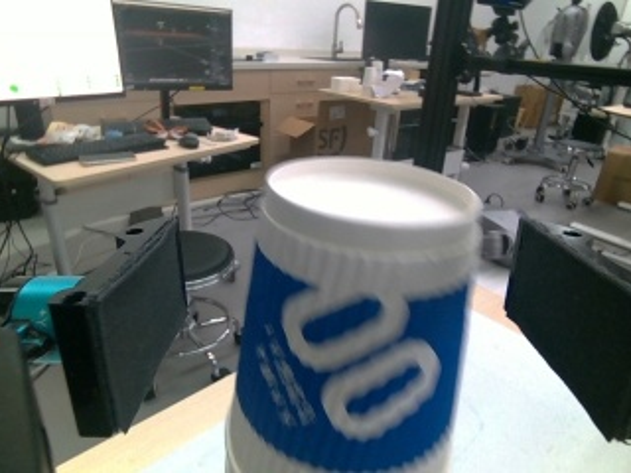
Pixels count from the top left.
<question>Looking at this photo, what's the depth of the spot at (529, 46)?</question>
<answer>Roughly 125 cm.</answer>
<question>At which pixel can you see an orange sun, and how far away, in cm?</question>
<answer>Not in view.</answer>
